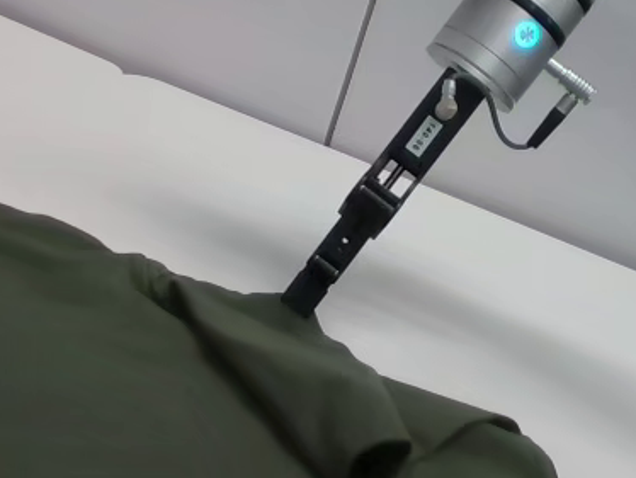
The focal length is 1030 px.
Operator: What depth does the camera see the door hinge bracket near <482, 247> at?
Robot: I can't see the door hinge bracket here.
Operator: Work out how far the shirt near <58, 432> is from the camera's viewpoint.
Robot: It's about 41.6 cm away.
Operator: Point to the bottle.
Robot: This photo doesn't show any bottle.
